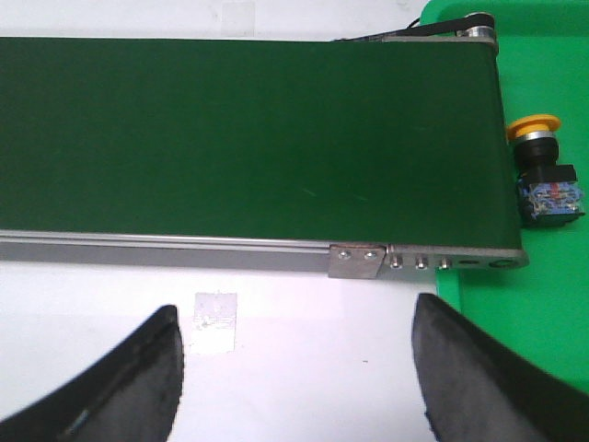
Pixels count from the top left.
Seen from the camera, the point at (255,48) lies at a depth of 324 mm.
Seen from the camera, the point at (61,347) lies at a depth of 323 mm.
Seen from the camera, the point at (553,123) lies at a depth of 334 mm.
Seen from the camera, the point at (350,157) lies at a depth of 290 mm.
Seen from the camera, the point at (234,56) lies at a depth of 322 mm.
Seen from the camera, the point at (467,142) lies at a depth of 291 mm.
